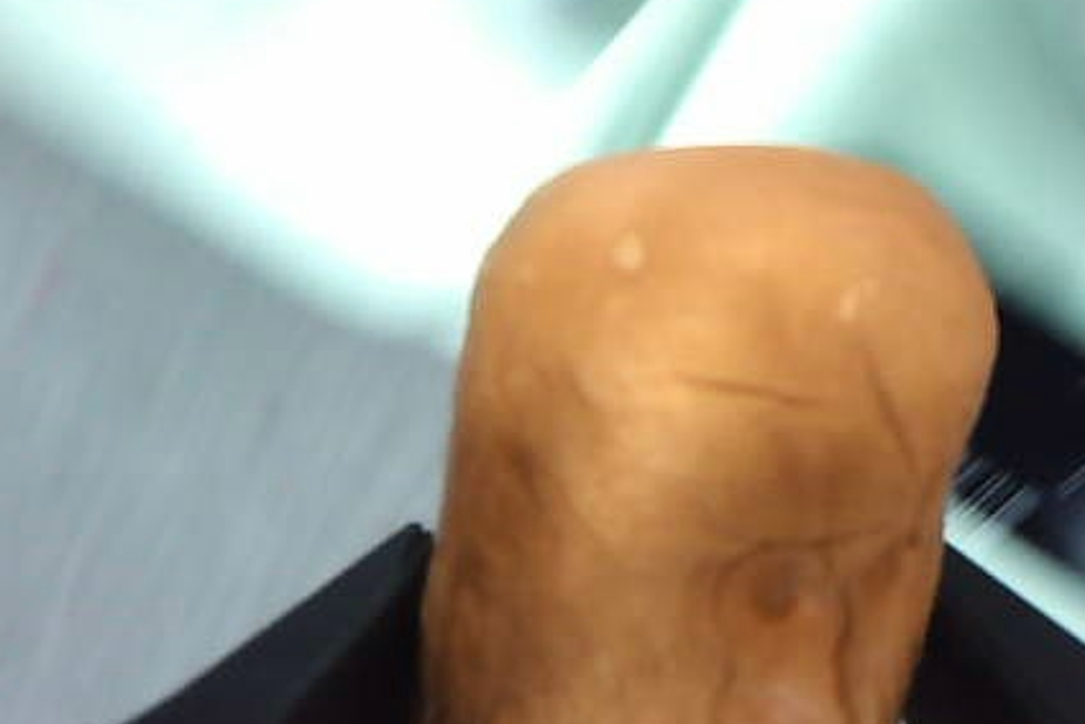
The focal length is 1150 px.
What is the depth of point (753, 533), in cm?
8.7
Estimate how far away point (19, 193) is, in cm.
29.2
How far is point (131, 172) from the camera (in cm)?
29.1
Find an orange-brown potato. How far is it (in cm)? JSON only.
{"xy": [728, 351], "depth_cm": 8.6}
